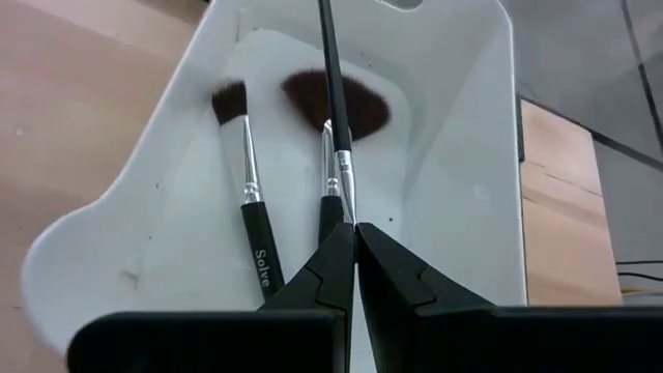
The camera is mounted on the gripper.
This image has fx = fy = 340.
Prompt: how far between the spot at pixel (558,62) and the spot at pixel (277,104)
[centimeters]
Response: 241.6 centimeters

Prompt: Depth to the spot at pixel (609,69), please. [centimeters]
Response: 222.2 centimeters

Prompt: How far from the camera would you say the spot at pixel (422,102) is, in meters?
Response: 0.228 meters

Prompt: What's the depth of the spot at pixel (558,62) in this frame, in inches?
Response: 80.0 inches

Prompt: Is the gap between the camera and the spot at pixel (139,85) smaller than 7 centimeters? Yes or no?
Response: no

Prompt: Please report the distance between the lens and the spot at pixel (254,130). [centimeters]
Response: 19.0 centimeters

